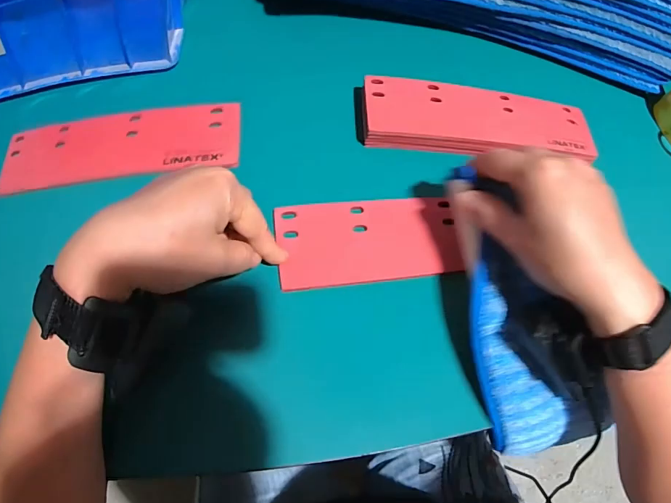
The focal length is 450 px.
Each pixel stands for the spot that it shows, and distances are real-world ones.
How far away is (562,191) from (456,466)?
374 millimetres

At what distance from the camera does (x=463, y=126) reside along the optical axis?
0.354 m

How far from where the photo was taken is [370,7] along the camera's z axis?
413 mm

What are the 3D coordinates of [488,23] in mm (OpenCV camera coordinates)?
(151, -248, 413)

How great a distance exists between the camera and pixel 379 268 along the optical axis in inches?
12.26

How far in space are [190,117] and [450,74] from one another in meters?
0.277

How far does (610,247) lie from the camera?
20.4cm

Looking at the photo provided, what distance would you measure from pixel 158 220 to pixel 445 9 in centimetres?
36.2

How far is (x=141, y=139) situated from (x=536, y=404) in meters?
0.354

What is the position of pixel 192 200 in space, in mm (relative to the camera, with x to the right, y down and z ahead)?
(-73, -26, 216)

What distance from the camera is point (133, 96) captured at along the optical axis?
0.401 metres

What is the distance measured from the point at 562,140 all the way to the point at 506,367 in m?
0.229

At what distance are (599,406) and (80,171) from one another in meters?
0.431

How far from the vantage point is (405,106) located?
1.151ft

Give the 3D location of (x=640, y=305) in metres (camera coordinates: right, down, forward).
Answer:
(0.158, 0.027, 0.193)

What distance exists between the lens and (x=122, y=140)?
324 millimetres

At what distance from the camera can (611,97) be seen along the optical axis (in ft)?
1.499

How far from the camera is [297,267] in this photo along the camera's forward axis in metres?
0.308
